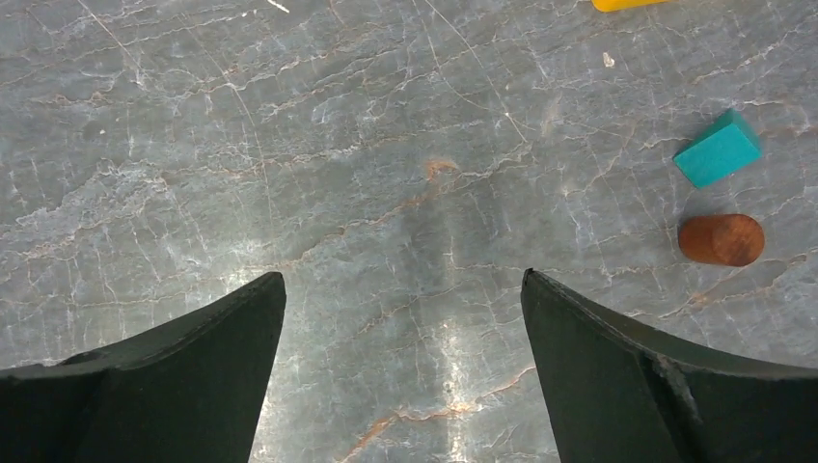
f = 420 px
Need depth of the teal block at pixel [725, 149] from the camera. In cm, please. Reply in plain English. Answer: Measured from the camera, the teal block at pixel [725, 149] is 23.7 cm away.
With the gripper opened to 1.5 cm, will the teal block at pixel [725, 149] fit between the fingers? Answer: Nope.
